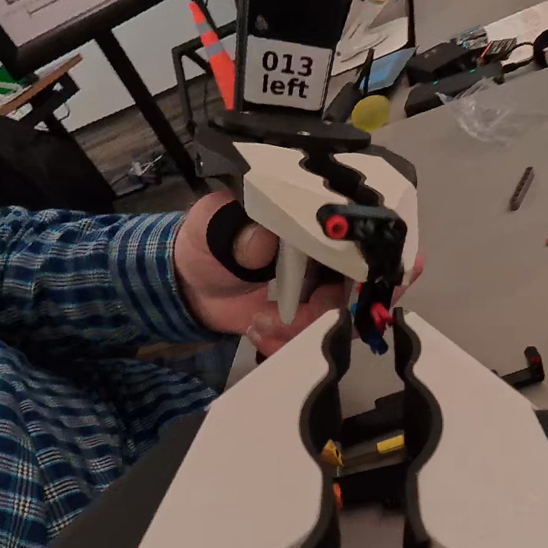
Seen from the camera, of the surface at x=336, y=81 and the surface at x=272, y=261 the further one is the surface at x=336, y=81.
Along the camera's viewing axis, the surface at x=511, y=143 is 50.0 cm out.
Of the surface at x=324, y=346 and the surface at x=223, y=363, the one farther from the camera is the surface at x=223, y=363.
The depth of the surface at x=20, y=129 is 164.9 cm.
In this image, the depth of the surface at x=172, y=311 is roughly 33.0 cm.
